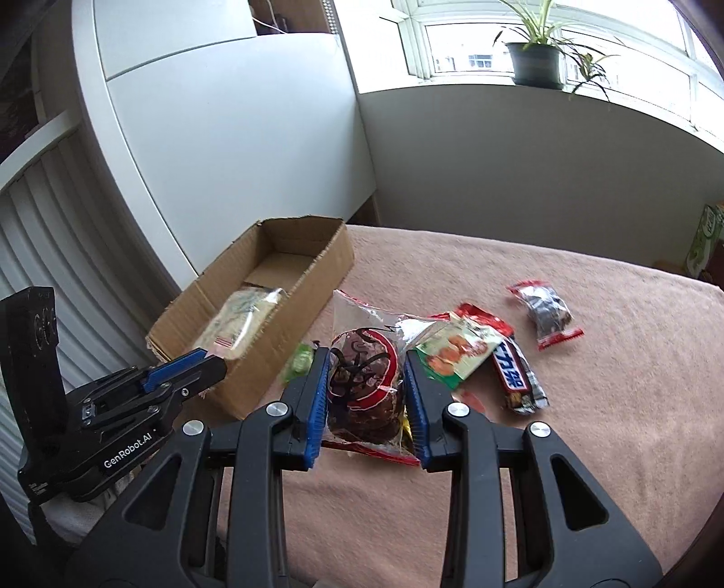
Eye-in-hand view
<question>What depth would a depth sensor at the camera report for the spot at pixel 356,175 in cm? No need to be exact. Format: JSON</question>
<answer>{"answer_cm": 74}</answer>
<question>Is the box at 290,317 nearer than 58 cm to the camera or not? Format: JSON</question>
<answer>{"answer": true}</answer>
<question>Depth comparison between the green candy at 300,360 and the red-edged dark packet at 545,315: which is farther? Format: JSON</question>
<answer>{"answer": "green candy"}</answer>
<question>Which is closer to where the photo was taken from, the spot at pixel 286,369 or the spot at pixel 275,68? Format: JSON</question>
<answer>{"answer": "spot at pixel 286,369"}</answer>
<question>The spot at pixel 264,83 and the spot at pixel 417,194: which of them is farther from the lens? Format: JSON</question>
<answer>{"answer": "spot at pixel 417,194"}</answer>
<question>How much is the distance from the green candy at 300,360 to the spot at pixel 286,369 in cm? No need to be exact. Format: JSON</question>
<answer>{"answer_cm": 2}</answer>
